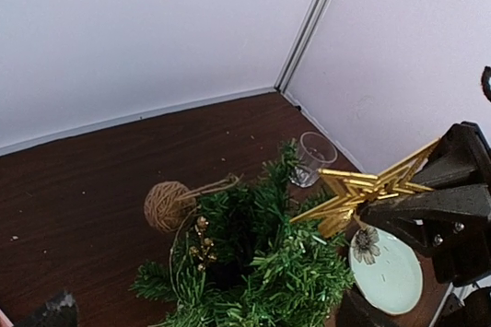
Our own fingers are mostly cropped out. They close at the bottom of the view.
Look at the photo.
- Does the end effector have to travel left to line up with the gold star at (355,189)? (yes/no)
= no
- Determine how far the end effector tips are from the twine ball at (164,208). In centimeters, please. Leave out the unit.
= 20.8
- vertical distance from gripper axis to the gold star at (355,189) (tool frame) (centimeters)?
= up by 0.9
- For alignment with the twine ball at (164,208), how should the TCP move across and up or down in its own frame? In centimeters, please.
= left by 4.1, then down by 8.5
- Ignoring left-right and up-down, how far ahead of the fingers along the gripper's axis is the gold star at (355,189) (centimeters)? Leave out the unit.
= 6.3
